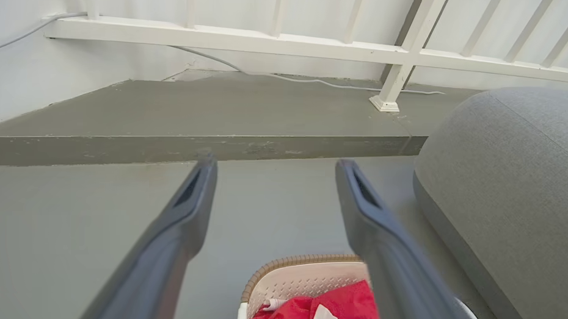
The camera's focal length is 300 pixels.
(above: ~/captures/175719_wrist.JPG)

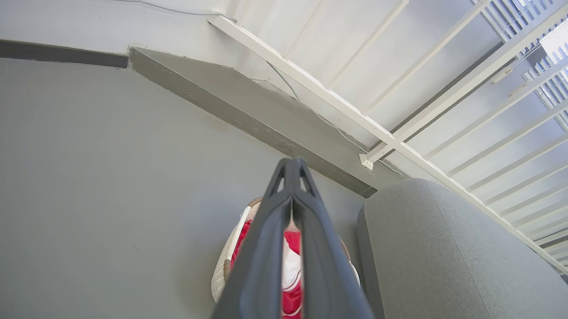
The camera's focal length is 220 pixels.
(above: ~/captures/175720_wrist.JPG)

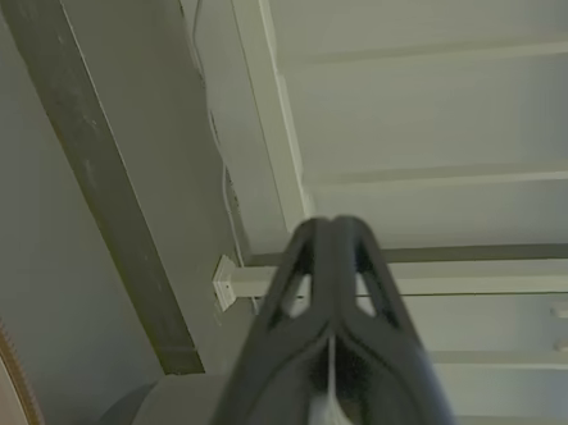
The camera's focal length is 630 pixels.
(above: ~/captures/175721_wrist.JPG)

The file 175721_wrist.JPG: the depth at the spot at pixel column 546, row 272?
93.0 cm
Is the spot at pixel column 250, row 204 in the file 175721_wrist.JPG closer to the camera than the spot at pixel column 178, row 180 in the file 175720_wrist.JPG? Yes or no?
No
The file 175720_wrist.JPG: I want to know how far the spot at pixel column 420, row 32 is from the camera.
75.1 cm
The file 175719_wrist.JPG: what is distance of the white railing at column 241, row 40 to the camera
62.4 cm
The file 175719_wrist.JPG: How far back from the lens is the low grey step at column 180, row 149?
61.9 cm
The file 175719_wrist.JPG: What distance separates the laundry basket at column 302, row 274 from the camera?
40.5 cm
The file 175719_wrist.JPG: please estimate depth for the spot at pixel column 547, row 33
90.5 cm
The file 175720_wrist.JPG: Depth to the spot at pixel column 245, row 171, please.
65.6 cm
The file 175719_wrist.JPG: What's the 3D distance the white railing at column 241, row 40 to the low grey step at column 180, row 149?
26.8 cm
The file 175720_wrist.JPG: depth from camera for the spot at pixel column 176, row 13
58.8 cm
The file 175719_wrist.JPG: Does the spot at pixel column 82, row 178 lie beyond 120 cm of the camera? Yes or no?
No
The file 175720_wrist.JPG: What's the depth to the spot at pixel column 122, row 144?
49.1 cm
